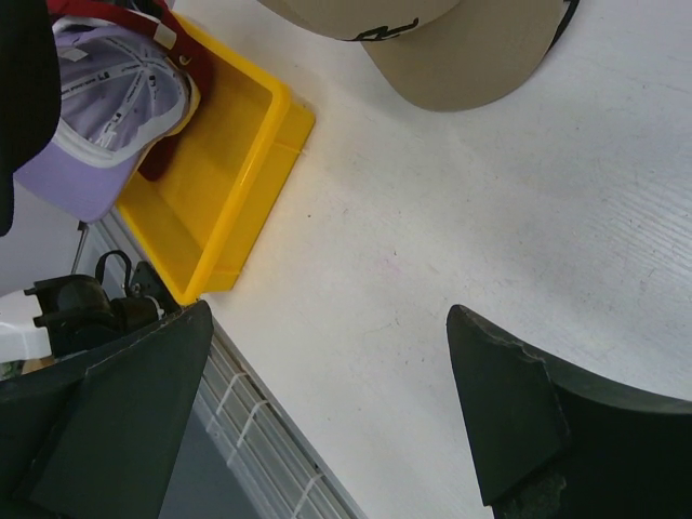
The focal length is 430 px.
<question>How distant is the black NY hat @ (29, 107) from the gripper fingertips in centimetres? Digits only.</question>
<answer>22.7</answer>
